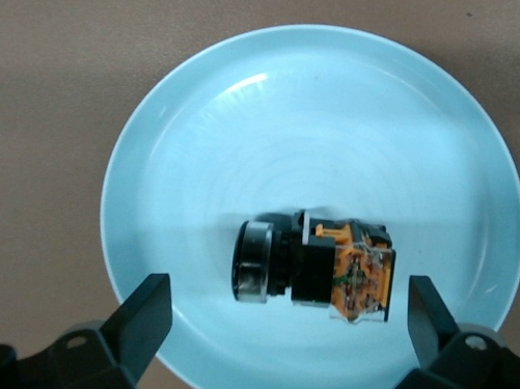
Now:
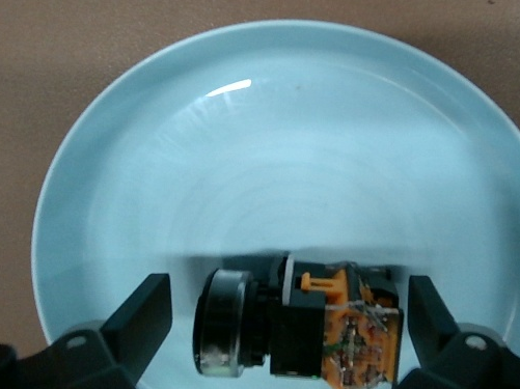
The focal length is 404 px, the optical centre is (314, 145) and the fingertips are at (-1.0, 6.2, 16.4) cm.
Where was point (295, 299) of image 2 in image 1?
[312, 240]
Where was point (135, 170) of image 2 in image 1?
[182, 141]
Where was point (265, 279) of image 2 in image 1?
[287, 228]
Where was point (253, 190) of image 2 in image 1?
[278, 158]
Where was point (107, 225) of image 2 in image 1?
[159, 186]
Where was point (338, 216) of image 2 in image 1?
[345, 181]
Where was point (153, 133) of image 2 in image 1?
[198, 111]
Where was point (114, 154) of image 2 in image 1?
[167, 128]
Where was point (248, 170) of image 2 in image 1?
[274, 143]
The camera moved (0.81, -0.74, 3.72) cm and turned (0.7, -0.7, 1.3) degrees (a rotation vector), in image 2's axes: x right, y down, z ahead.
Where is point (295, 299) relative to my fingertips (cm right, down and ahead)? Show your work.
In image 1: (312, 240)
Lens distortion: small
Without the rotation = (312, 240) rotated by (-0.7, 0.7, -1.3) degrees = (319, 245)
Shift in y = 245 − 299 = -54 px
Pixels from centre = 245 − 145 = 100 px
Depth = (focal length × move down − pixels from centre × move ahead) / shift = (404 × (-0.74) − 100 × 3.72) / (-54) = (-298.96 − 372) / (-54) = -670.96 / (-54) = 12.4 cm
Right of the camera = (x − centre x) × depth / focal length = (295 − 314) × 12.4 / 404 = -0.6 cm
Down from the camera = (y − centre y) × depth / focal length = (299 − 145) × 12.4 / 404 = 4.7 cm
From the fingertips = (right, down, depth) − fingertips = (-0.6, 4.7, 12.4) − (-1.0, 6.2, 16.4) = (0.4, -1.5, -4.0) cm
Between the fingers? no
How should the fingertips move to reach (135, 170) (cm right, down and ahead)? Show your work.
In image 1: (182, 141)
Lens distortion: small
Without the rotation = (182, 141) rotated by (-0.7, 0.7, -1.3) degrees = (187, 149)
Shift in x = 187 − 135 = 52 px
Pixels from centre = 187 − 314 = -127 px
Depth = (focal length × move right − pixels from centre × move ahead) / shift = (404 × 0.81 − (-127) × 3.72) / 52 = (327.24 − (-472.44)) / 52 = 799.68 / 52 = 15.4 cm
Right of the camera = (x − centre x) × depth / focal length = (135 − 314) × 15.4 / 404 = -6.8 cm
Down from the camera = (y − centre y) × depth / focal length = (170 − 145) × 15.4 / 404 = 1.0 cm
From the fingertips = (right, down, depth) − fingertips = (-6.8, 1.0, 15.4) − (-1.0, 6.2, 16.4) = (-5.8, -5.2, -1.0) cm
Between the fingers? no
